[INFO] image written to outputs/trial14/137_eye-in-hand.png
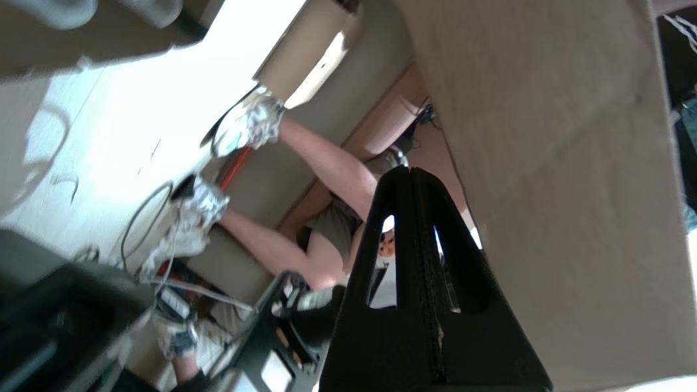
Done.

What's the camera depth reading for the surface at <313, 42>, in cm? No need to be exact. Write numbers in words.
Ninety-six centimetres
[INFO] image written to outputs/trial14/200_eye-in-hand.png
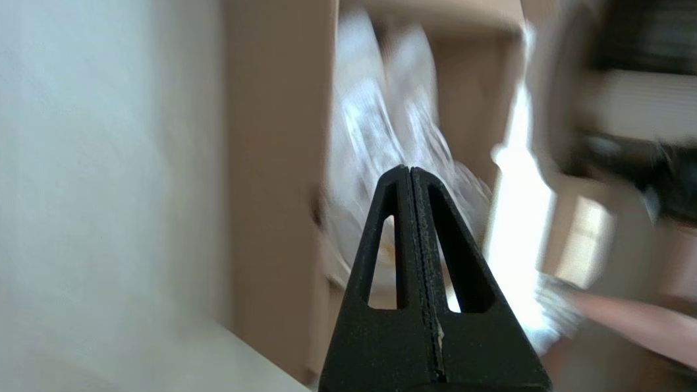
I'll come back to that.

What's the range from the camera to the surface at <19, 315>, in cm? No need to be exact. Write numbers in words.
Twenty-nine centimetres
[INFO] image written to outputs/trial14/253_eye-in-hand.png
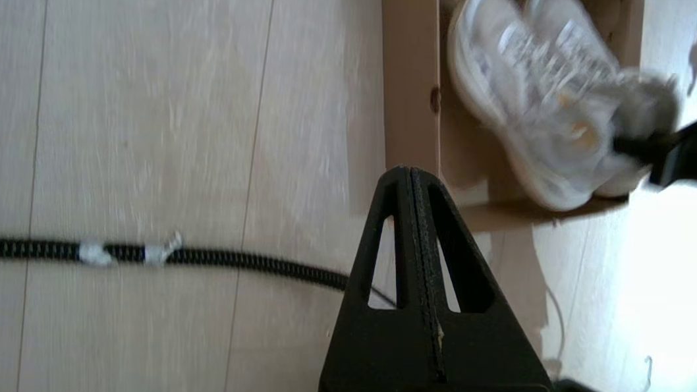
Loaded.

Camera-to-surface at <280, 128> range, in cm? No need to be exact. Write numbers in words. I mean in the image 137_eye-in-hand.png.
One hundred ten centimetres
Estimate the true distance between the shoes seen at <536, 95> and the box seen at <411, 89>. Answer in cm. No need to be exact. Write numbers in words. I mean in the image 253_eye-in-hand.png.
Fifteen centimetres
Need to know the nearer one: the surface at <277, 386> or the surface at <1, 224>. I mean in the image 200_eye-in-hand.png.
The surface at <1, 224>
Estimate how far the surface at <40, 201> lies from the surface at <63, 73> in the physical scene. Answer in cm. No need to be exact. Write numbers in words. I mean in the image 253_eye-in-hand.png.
Thirteen centimetres
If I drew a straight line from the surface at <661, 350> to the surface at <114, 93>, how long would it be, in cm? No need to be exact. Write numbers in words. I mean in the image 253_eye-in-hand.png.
One hundred thirteen centimetres
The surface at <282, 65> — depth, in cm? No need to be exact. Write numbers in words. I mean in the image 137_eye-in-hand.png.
Ninety-eight centimetres
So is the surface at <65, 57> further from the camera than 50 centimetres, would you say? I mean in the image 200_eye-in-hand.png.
No
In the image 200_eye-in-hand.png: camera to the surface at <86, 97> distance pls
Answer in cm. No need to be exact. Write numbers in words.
Twenty-nine centimetres
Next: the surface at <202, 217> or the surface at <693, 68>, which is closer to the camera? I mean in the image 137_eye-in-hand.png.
The surface at <693, 68>
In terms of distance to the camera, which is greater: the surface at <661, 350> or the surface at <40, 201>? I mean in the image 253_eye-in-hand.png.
The surface at <661, 350>
